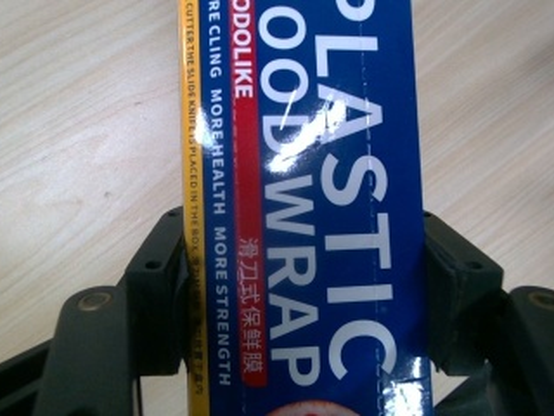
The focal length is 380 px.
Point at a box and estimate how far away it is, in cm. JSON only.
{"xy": [305, 215], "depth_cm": 8.2}
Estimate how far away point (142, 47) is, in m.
0.20
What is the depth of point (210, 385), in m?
0.08
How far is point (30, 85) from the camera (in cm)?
18.7
